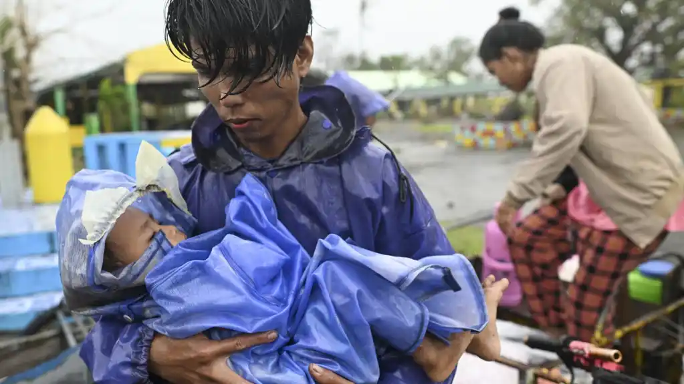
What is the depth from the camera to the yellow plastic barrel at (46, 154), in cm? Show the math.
Opposite edges: (44, 105), (54, 202)
Physical size across the view ≈ 37.3 cm
Size in pixels = √((54 − 44)² + (202 − 105)²) = 98 px
Focal length ≈ 530 px
Distance = focal length × physical size ÷ size in pixels = 530 × 37.3 ÷ 98 = 201.7 cm
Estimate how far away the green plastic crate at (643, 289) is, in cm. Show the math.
Opposite edges: (637, 269), (637, 300)
Physical size across the view ≈ 13.6 cm
Size in pixels = 300 − 269 = 31 px
Distance = focal length × physical size ÷ size in pixels = 530 × 13.6 ÷ 31 = 232.5 cm
